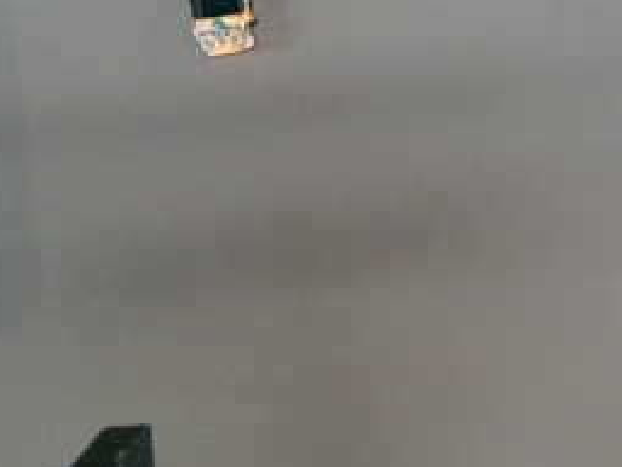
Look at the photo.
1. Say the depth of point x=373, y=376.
66.1 centimeters
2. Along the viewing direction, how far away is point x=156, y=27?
61.7 centimeters
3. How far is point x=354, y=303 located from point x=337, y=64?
16.2 centimeters
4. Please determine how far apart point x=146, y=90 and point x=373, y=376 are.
24.4 centimeters
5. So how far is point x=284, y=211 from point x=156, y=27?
14.5 centimeters
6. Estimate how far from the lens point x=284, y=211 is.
63.8 centimeters
